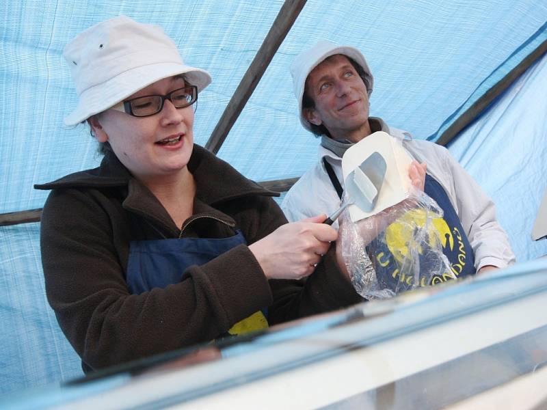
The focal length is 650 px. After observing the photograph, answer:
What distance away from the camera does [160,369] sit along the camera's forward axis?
1.49ft

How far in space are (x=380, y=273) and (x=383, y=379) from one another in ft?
2.75

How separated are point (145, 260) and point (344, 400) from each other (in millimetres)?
942

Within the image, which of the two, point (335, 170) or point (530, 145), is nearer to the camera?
point (335, 170)

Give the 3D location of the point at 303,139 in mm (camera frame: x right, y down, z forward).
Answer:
(155, -343, 3406)

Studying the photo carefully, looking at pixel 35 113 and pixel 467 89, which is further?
pixel 467 89

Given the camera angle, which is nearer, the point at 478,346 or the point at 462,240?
the point at 478,346

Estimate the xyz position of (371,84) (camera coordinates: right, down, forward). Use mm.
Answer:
(410, -505, 2738)

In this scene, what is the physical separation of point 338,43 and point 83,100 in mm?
1841

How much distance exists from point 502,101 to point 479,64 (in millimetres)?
249

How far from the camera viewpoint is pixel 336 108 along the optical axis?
255 centimetres

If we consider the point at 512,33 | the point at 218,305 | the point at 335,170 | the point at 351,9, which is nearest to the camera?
the point at 218,305

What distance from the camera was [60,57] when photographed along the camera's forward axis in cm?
242

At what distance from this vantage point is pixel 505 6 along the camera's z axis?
3.26 m

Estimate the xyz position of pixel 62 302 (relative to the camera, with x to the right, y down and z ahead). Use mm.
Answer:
(-400, 185, 1242)

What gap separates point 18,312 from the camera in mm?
2754

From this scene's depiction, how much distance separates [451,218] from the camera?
2.07 metres

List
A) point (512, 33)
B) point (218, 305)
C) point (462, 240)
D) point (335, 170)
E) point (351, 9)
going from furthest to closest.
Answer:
point (512, 33) → point (351, 9) → point (335, 170) → point (462, 240) → point (218, 305)

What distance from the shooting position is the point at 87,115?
4.55 ft

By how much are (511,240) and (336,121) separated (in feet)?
4.31

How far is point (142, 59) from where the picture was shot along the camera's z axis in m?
1.40

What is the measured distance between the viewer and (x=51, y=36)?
231 centimetres

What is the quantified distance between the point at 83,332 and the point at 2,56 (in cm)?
145
